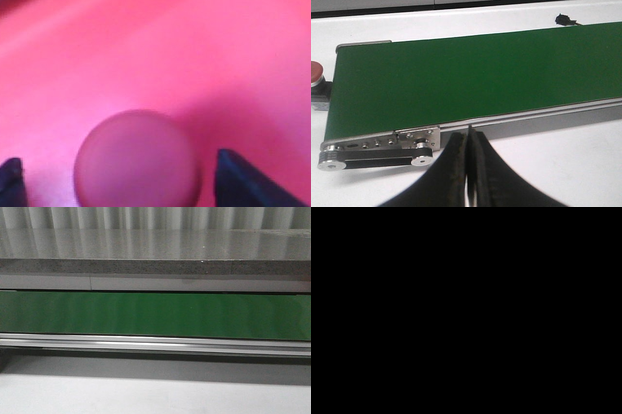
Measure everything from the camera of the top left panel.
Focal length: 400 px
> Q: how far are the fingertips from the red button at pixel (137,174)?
0.6 centimetres
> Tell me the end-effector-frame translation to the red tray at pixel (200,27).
4.1 centimetres right, then 1.9 centimetres up, then 11.3 centimetres forward
